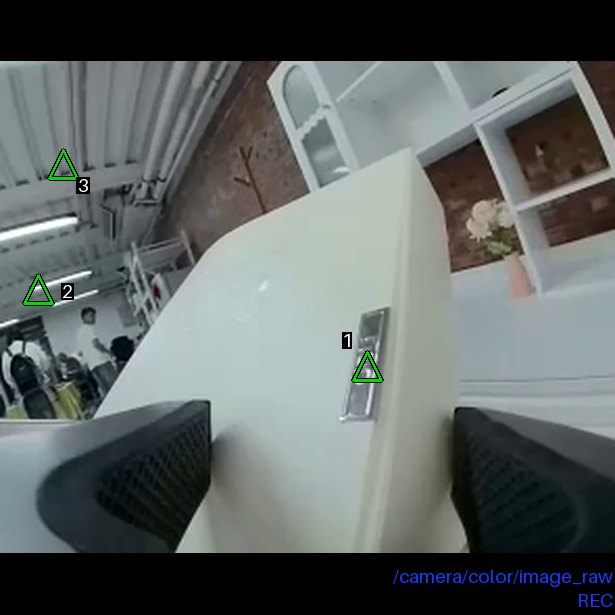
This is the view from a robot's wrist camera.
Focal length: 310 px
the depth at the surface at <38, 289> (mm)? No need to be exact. 3765 millimetres
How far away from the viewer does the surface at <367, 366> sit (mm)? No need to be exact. 93 millimetres
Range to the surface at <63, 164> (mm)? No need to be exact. 2660 millimetres
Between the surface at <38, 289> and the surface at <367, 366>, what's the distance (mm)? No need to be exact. 5297 millimetres
